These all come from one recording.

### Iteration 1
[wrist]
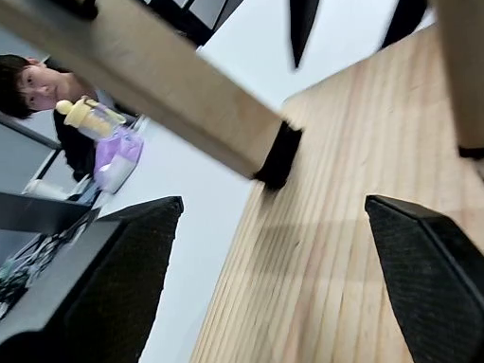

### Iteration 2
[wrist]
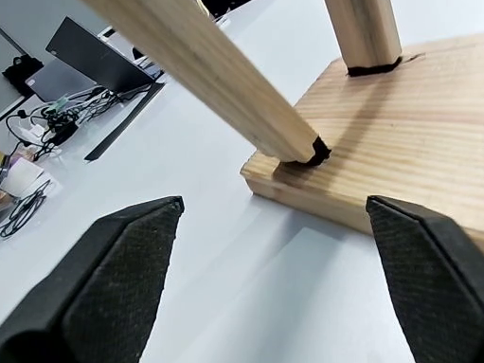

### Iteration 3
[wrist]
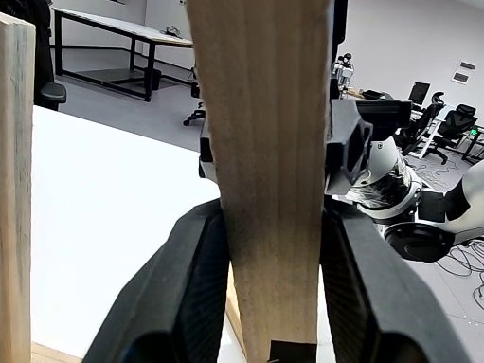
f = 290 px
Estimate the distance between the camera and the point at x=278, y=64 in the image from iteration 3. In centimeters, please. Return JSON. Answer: {"estimate_cm": 6.0}
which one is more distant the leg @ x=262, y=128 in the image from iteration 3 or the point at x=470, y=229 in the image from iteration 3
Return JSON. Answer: {"estimate": "point at x=470, y=229 in the image from iteration 3"}
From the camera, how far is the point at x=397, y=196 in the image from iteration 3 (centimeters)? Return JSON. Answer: {"estimate_cm": 30.7}
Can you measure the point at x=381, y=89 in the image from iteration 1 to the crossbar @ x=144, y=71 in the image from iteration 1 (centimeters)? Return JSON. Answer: {"estimate_cm": 12.0}
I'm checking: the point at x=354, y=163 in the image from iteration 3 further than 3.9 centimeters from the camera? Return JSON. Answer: {"estimate": true}
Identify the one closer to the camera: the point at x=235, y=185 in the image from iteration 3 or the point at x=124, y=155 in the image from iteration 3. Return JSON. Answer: {"estimate": "point at x=235, y=185 in the image from iteration 3"}
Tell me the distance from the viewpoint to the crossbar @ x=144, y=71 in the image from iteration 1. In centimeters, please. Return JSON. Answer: {"estimate_cm": 14.3}
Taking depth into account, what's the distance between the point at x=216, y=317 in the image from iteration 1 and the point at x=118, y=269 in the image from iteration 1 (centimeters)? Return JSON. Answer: {"estimate_cm": 11.5}
